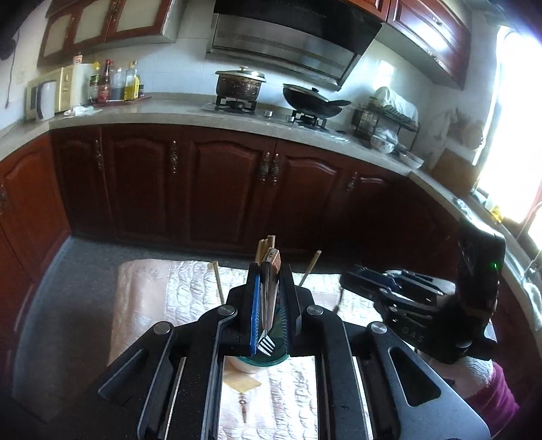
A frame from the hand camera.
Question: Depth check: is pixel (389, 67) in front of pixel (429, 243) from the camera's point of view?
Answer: no

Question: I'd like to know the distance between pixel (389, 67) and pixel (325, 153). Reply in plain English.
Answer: Roughly 41.9in.

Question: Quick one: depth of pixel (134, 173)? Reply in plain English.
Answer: That's 32.1in.

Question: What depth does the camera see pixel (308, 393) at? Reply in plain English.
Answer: Pixel (308, 393) sits about 11.9in away.

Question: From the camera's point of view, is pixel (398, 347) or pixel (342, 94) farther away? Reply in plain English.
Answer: That's pixel (342, 94).

